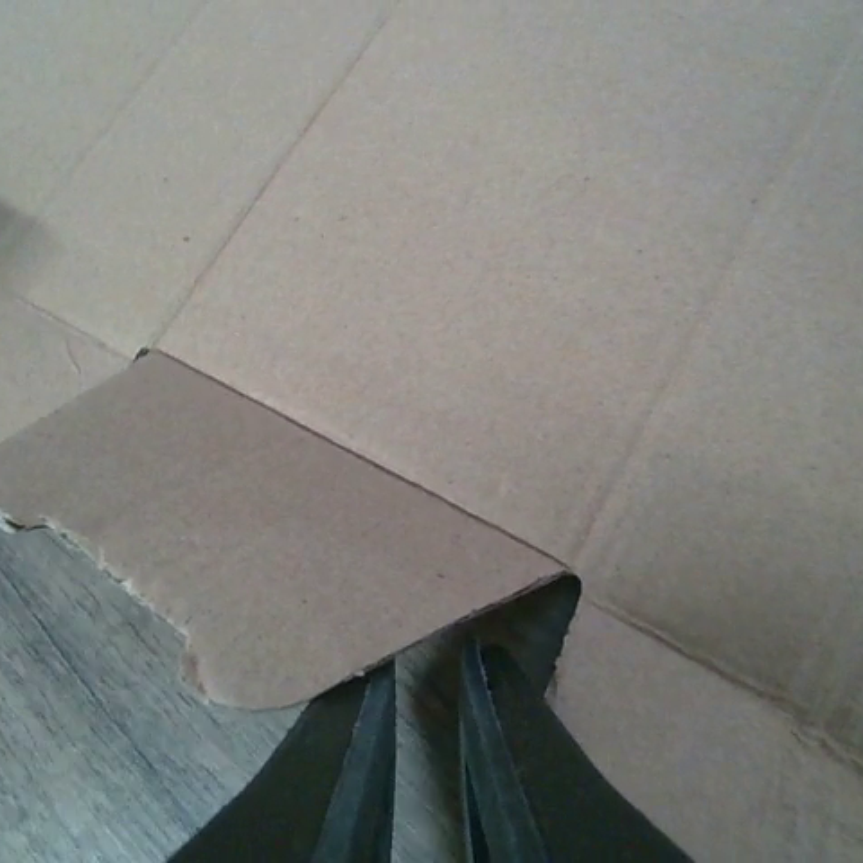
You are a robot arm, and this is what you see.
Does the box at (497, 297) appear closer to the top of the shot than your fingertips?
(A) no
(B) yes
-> B
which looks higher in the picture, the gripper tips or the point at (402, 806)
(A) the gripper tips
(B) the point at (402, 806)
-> A
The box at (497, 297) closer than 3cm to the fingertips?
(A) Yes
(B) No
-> B
